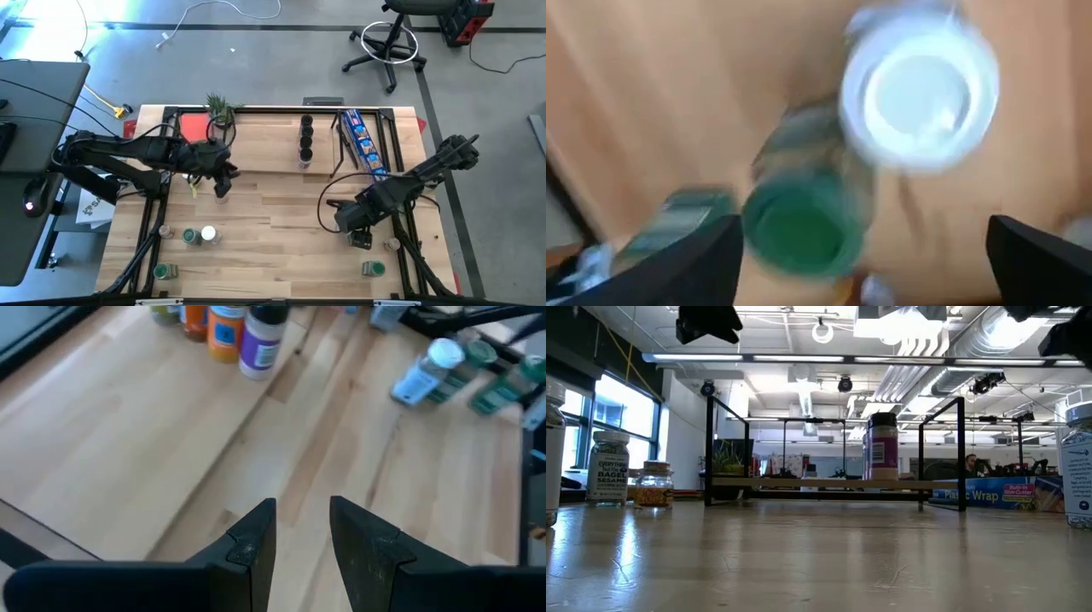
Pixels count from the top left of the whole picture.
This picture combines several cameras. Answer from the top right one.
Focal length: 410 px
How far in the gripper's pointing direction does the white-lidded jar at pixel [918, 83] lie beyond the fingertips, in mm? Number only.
23
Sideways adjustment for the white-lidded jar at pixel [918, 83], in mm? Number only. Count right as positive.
15
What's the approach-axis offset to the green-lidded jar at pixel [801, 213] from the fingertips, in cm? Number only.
3.2
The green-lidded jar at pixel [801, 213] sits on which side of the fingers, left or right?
left
